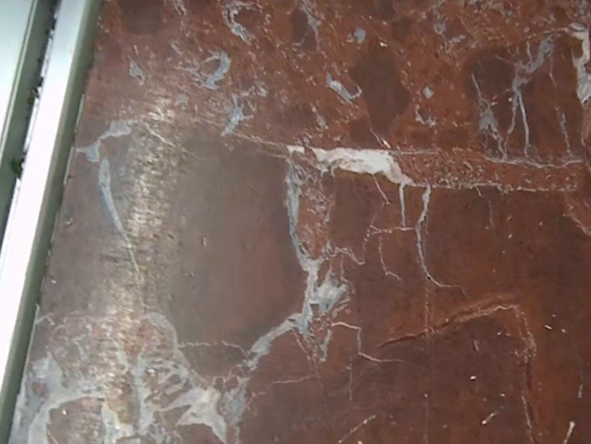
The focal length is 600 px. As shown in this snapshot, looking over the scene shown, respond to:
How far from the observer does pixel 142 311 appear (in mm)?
272

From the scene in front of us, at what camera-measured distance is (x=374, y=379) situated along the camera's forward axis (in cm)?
25.7

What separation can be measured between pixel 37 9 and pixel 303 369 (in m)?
0.173

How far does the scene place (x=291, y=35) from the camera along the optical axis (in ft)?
0.956

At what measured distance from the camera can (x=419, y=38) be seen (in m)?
0.287

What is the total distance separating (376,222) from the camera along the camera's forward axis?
0.271m

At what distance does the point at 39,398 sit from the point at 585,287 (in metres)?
0.230

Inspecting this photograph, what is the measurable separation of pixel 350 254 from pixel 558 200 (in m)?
0.100

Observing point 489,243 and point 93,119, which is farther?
point 93,119

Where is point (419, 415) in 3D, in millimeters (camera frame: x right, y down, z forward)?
(52, 78, 252)

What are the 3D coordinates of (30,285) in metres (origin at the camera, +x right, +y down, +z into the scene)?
(-0.098, 0.026, 0.279)

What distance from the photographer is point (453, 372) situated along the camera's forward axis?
0.834 ft

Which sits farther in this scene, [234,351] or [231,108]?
[231,108]

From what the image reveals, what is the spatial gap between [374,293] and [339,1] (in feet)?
0.408

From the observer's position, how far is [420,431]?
250 mm

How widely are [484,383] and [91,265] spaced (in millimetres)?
167

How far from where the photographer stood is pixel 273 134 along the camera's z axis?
11.13 inches

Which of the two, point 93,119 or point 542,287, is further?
point 93,119

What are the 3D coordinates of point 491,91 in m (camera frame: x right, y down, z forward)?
(0.091, -0.058, 0.279)

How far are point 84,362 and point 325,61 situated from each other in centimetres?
15.3

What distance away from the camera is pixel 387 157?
27.7cm
